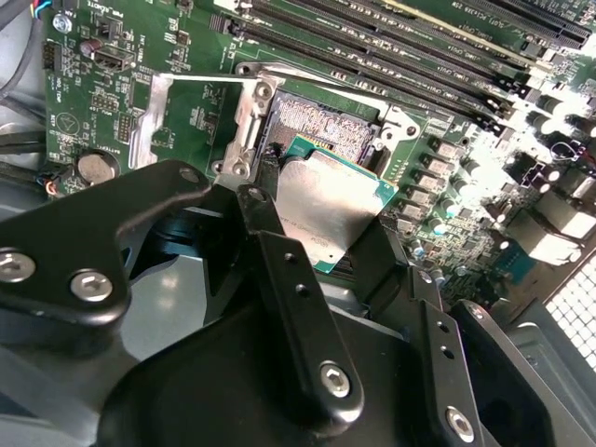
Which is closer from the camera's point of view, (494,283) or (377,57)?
(377,57)

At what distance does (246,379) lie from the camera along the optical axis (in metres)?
0.065

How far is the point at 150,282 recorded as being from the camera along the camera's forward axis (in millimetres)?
213

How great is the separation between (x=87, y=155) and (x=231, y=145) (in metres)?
0.083

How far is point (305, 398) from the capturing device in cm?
6.0

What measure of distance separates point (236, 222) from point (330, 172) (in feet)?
0.146

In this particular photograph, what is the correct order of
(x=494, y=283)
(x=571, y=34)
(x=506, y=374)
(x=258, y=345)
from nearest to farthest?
(x=258, y=345) < (x=506, y=374) < (x=571, y=34) < (x=494, y=283)

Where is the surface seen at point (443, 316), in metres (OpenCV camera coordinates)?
(0.041, 0.026, 0.101)

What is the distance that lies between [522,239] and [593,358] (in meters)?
0.070

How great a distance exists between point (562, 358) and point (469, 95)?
0.505 feet

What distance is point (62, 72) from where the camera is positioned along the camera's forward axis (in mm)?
186

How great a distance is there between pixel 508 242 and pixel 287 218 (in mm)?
166

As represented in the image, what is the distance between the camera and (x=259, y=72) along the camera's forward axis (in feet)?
0.597

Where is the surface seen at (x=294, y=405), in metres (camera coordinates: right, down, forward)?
(0.000, 0.031, 0.062)

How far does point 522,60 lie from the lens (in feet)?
0.510

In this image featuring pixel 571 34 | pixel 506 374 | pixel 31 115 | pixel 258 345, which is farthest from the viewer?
pixel 31 115

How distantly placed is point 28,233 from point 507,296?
0.858 ft

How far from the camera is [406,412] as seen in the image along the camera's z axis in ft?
0.244

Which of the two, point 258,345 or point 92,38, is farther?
point 92,38

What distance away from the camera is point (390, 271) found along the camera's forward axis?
129mm

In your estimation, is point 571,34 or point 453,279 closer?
point 571,34

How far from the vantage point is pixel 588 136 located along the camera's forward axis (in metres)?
0.198

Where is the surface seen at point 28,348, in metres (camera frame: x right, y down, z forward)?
(-0.043, 0.021, 0.059)
